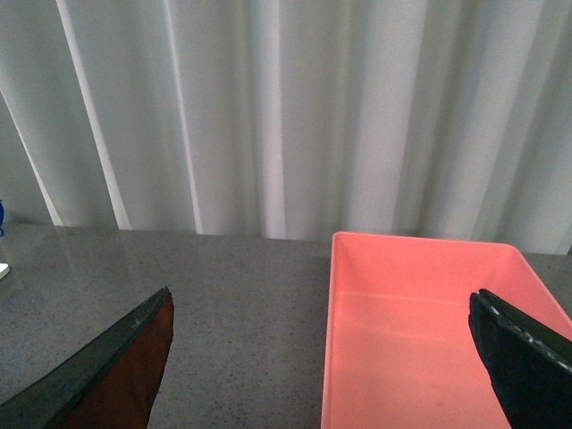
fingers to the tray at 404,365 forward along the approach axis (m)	0.202
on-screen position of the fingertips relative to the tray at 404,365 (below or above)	above
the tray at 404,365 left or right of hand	right
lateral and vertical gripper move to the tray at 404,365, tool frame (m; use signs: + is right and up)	[0.132, -0.293]
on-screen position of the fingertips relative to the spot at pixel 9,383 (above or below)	above
